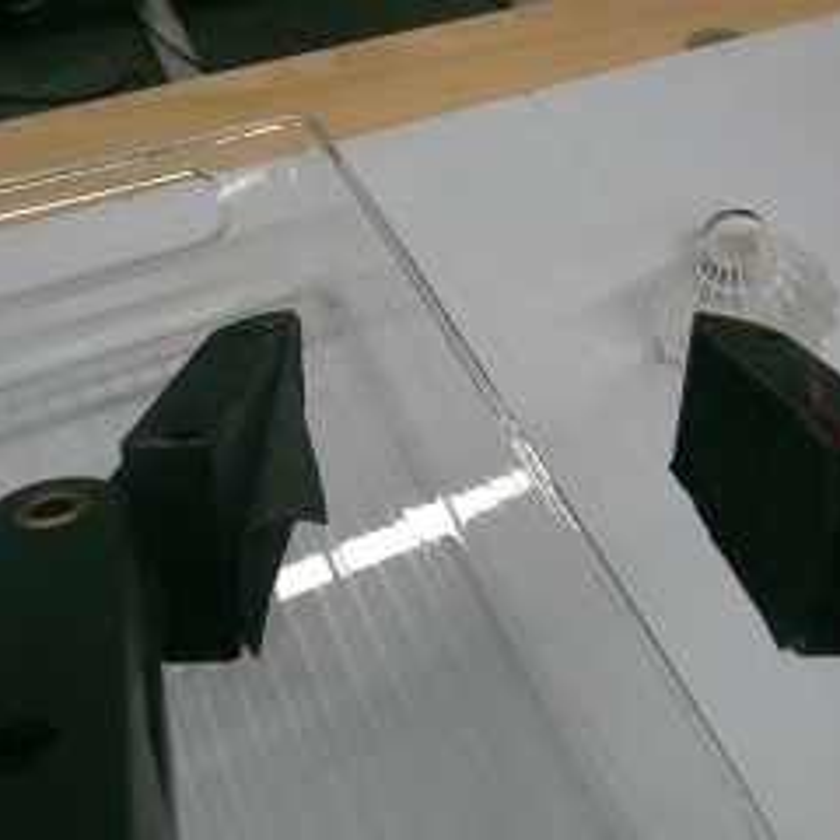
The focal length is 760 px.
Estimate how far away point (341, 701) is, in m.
0.22
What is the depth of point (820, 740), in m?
0.23
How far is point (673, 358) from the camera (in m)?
0.30
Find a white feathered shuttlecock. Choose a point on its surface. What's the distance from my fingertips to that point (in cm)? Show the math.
Where the fingertips would meet: at (489, 387), depth ≈ 10.8 cm
White feathered shuttlecock: at (750, 278), depth ≈ 31.2 cm
Ahead = object depth − fingertip depth = 31.2 − 10.8 = 20.4 cm
Right of the fingertips ≈ 11.6 cm
Down from the fingertips ≈ -5.4 cm
Total distance = √(ahead² + right² + down²) = √(20.4² + 11.6² + (-5.4)²) = 24.1 cm
